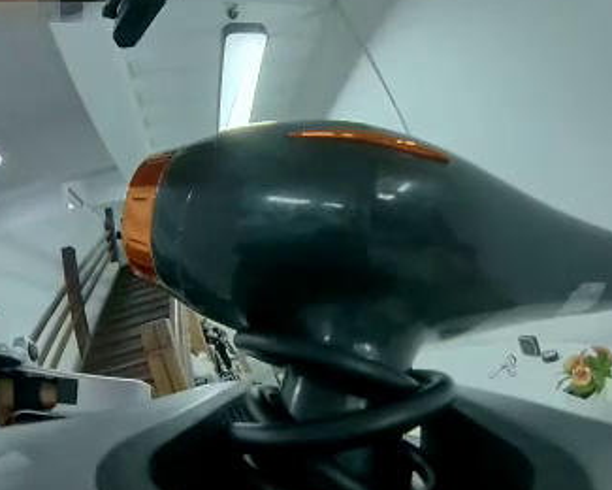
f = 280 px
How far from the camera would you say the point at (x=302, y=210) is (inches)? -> 3.0 in.
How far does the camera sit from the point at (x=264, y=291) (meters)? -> 0.085 m.
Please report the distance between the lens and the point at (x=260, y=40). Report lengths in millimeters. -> 1062 mm.
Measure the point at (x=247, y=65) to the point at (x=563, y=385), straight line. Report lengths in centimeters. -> 161.7 cm.
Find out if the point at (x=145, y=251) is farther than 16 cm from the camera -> No.
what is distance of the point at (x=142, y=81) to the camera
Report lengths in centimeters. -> 143.7 cm.
